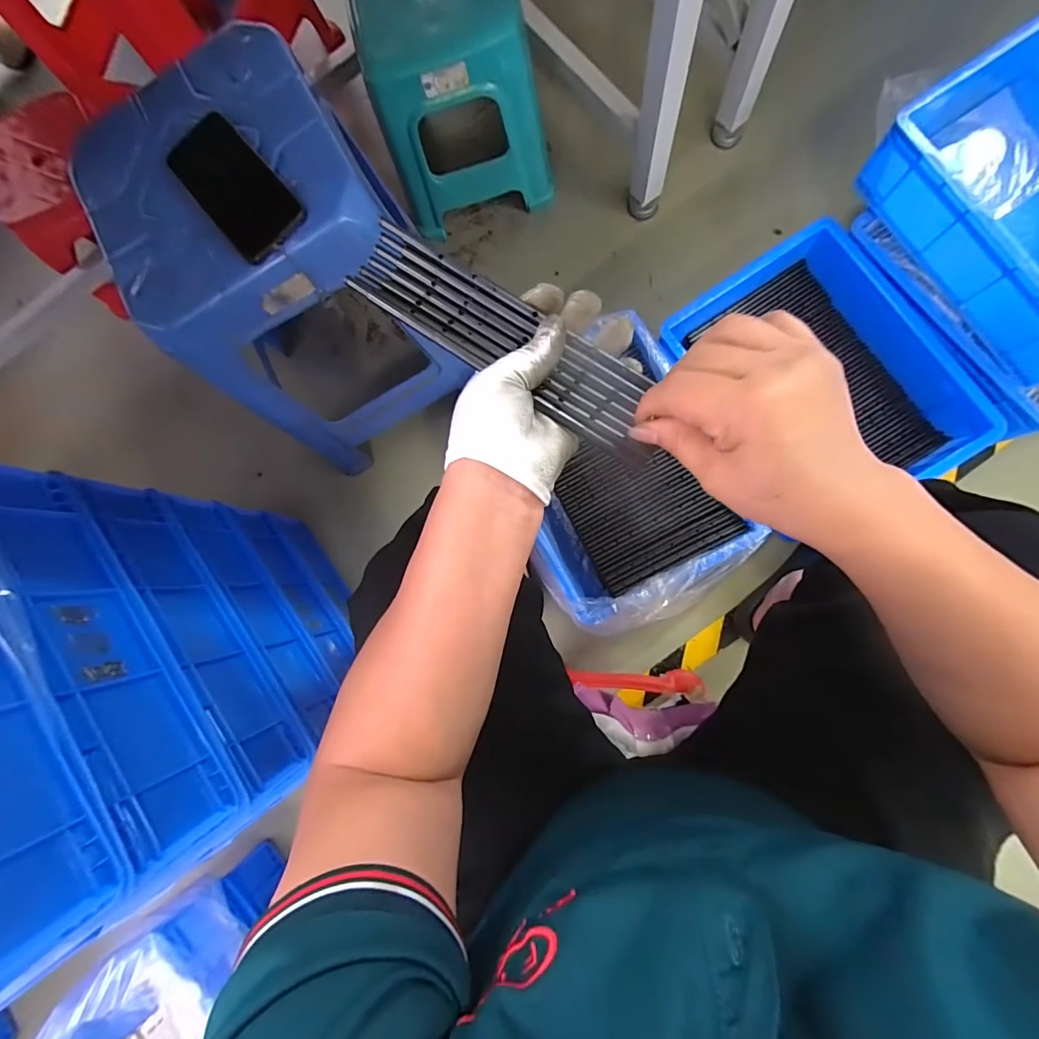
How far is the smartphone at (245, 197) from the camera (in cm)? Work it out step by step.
Edge pixels: (186, 133), (284, 241)
True size across the line of sight: about 13.5 cm
Size in the image = sqrt((284 - 186)^2 + (241 - 133)^2) = 146 px
Focal length: about 450 px
Distance = focal length * true size / size in the image = 450 * 13.5 / 146 = 41.6 cm
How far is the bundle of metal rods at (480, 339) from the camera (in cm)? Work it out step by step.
Edge pixels: (357, 272), (651, 454)
True size across the line of sight: about 22.5 cm
Size in the image = sqrt((651 - 357)^2 + (454 - 272)^2) = 346 px
Distance = focal length * true size / size in the image = 450 * 22.5 / 346 = 29.3 cm
